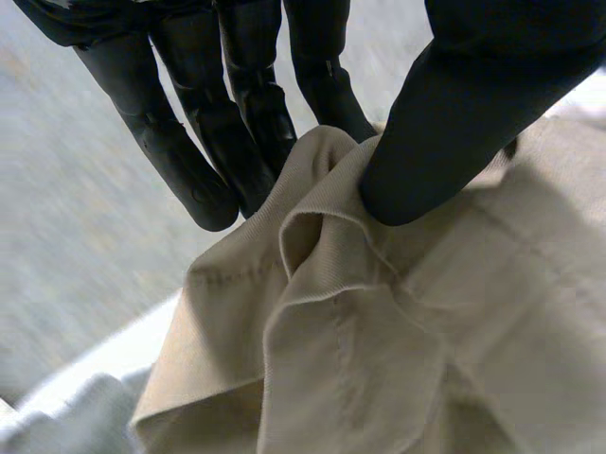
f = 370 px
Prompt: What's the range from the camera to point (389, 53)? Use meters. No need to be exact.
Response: 0.68 meters.

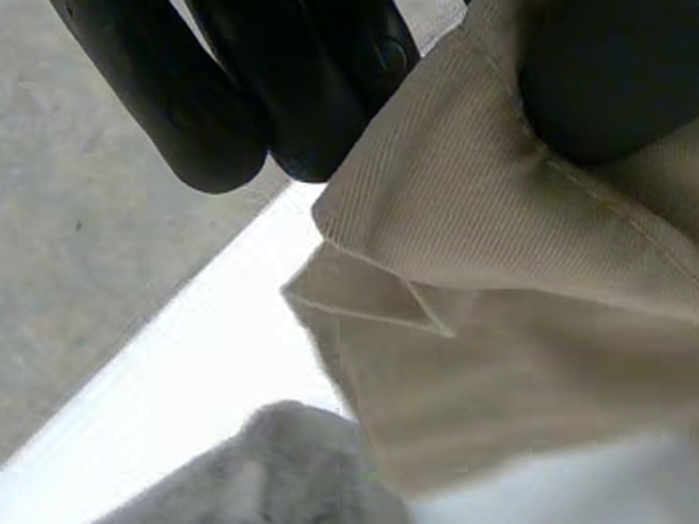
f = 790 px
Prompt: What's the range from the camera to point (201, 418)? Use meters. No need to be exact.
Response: 0.55 meters.

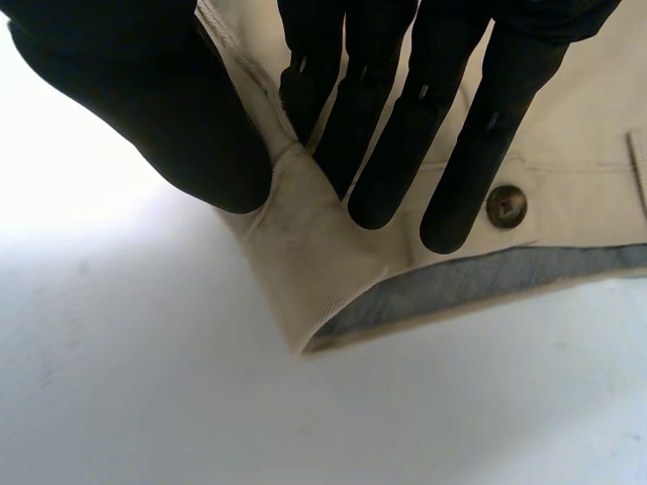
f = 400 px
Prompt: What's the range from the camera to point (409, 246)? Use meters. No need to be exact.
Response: 0.17 meters.

